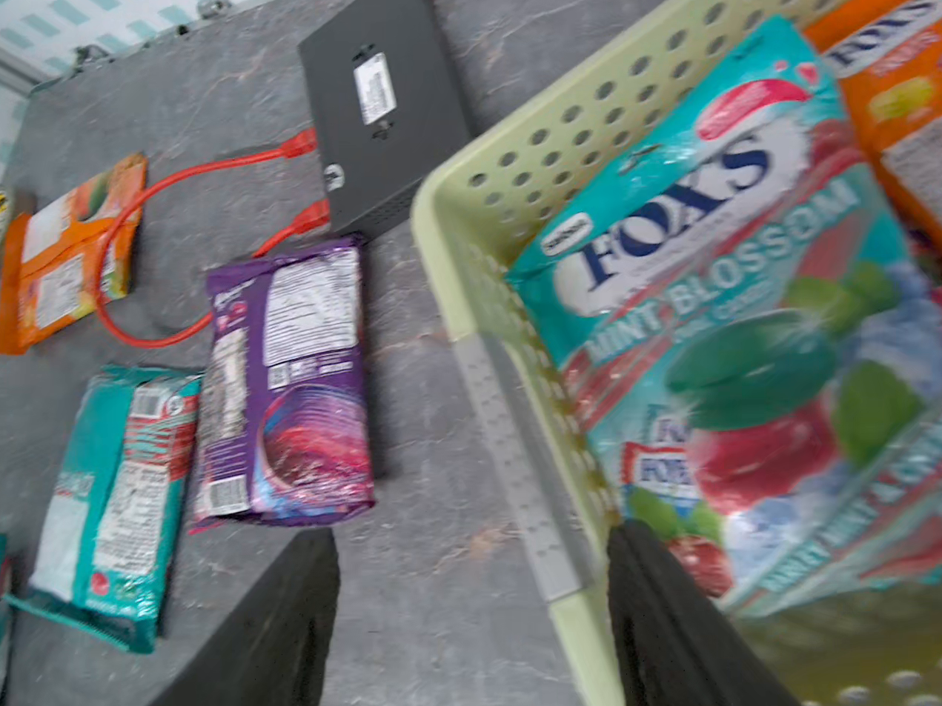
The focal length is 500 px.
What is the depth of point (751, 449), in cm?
15.1
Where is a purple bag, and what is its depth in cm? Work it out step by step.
Pixel: (285, 461)
Opposite edges: (269, 256), (285, 524)
Size in pixels = √((285 - 269)² + (524 - 256)²) = 268 px
Physical size ≈ 15.7 cm
Depth = focal length · physical size / size in pixels = 500 · 15.7 / 268 = 29.3 cm
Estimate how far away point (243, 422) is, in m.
0.290
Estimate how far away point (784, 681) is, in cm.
17.1
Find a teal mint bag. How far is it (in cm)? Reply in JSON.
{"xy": [113, 514], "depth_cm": 32.7}
